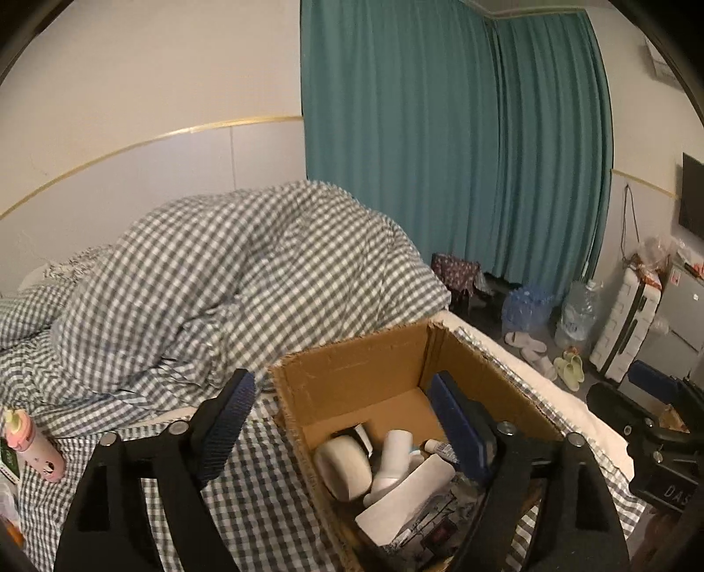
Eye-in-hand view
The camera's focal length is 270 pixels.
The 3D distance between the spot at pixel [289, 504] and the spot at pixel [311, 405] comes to 15 centimeters.
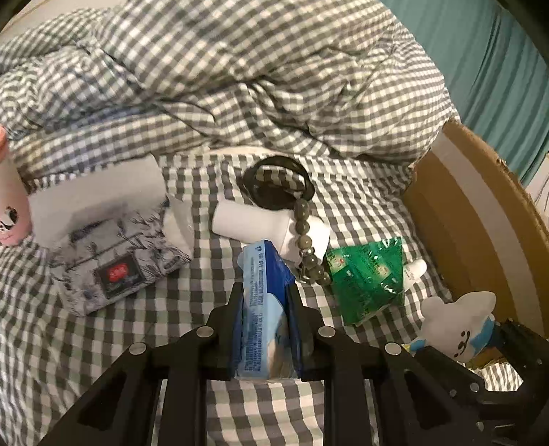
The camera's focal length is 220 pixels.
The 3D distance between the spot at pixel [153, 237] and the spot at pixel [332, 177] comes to 24 centimeters.
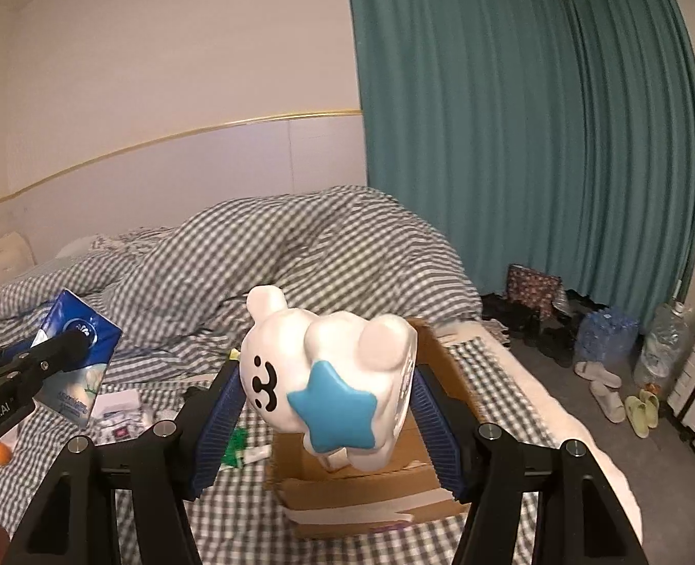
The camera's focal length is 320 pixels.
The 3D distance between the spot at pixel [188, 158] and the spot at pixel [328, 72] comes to 73 centimeters.
